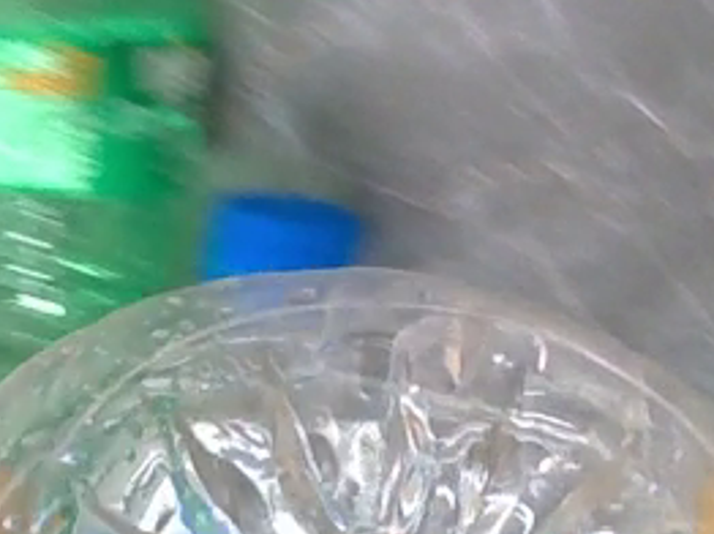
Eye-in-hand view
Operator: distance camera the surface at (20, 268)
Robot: approx. 223 millimetres
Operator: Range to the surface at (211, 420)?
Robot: approx. 88 millimetres
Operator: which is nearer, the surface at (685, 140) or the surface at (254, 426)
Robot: the surface at (254, 426)
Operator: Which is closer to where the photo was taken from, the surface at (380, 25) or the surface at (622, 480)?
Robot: the surface at (622, 480)
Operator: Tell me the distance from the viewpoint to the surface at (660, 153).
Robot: approx. 199 millimetres
